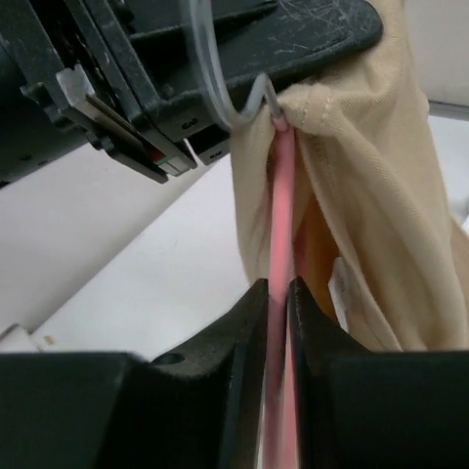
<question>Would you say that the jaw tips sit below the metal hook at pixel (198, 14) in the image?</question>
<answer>yes</answer>
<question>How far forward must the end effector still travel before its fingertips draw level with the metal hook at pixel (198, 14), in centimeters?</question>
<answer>~5.3 cm</answer>
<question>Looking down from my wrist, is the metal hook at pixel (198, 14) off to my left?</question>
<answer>yes</answer>
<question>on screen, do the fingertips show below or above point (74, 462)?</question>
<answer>above</answer>
